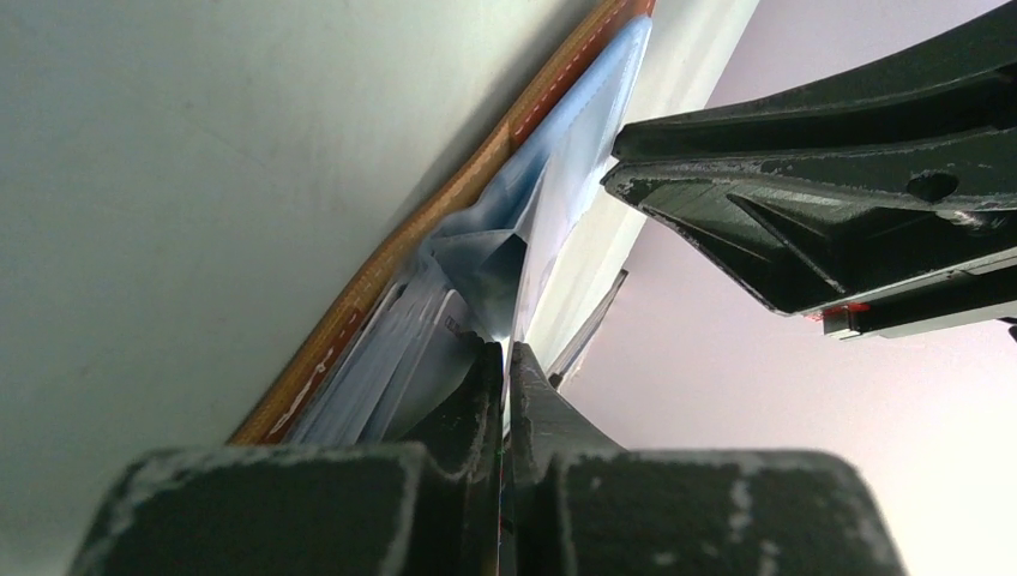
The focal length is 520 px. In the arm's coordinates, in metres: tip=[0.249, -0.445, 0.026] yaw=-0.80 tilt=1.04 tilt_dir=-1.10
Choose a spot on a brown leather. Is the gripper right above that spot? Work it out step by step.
Brown leather: at (266, 425)
Going straight down, the gripper lands at: (464, 327)
Gap right in the picture: about -0.047 m
Gap up in the picture: about 0.062 m (as if seen from straight overhead; perspective puts the point's pixel below the landing spot)
Picture right, in the arm's axes = (cos(yaw), sin(yaw)) = (cos(-0.80), sin(-0.80)) = (0.697, -0.717)
Picture up, in the arm's axes = (-sin(yaw), cos(yaw)) = (0.717, 0.697)
Move = gap right * picture right + gap up * picture up = -0.047 * (0.697, -0.717) + 0.062 * (0.717, 0.697) = (0.012, 0.077) m
Goal = tip + move = (0.249, -0.445) + (0.012, 0.077) = (0.261, -0.368) m
Distance to move = sqrt(0.012^2 + 0.077^2) = 0.078 m
Lined up (within 0.02 m)? 0.078 >= 0.02, so no
